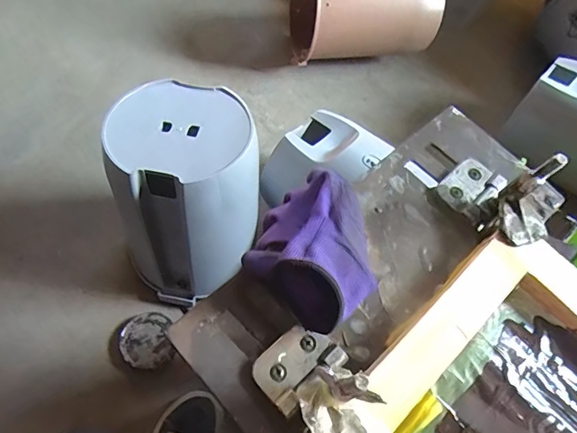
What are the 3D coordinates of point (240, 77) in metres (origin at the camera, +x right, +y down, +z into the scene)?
(-0.130, -0.373, 1.175)

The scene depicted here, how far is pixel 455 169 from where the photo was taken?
1.388 ft

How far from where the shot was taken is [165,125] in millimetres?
639

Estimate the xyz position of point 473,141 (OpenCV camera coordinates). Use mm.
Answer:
(183, -74, 453)

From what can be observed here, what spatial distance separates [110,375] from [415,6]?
1.049 metres

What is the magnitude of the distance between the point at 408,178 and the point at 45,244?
80.3cm

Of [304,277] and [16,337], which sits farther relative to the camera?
[16,337]

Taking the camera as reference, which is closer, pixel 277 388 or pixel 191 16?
pixel 277 388

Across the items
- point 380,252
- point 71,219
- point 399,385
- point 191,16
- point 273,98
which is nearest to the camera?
point 399,385

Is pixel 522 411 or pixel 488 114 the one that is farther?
pixel 488 114

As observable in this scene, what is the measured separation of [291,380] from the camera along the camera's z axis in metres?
0.318

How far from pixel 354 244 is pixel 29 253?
0.826 metres

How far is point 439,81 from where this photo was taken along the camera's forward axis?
1316 millimetres

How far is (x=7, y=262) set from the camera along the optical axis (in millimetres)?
906

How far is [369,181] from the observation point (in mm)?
411

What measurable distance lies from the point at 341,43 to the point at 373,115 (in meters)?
0.217

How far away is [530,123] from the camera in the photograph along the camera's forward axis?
101.4 centimetres

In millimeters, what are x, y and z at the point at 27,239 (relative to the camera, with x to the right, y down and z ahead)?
(-563, 49, 919)

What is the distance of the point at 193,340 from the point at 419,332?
0.165m

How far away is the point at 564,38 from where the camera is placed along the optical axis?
3.934ft

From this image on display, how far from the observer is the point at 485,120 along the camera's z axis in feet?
4.527

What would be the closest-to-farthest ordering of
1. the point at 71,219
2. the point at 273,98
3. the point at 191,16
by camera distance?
the point at 71,219 < the point at 273,98 < the point at 191,16

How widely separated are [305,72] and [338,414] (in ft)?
3.291
